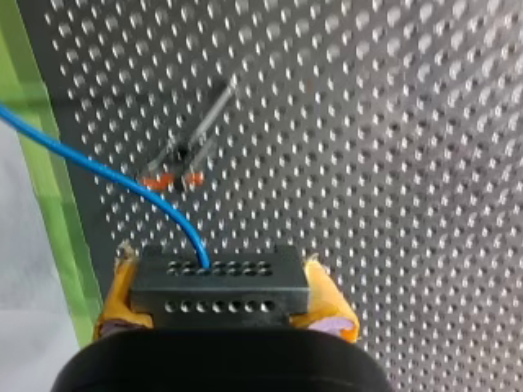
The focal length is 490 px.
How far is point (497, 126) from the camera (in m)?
0.34
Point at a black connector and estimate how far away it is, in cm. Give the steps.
Pixel: (223, 278)
Edge pixels: (131, 286), (308, 286)
Size in the image = 308 − 131 = 177 px
True size ≈ 4.1 cm
Depth = focal length × true size ÷ size in the image = 490 × 4.1 ÷ 177 = 11.4 cm
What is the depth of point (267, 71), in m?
0.36
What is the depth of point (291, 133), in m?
0.38
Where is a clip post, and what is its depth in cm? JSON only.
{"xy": [190, 151], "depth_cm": 26.8}
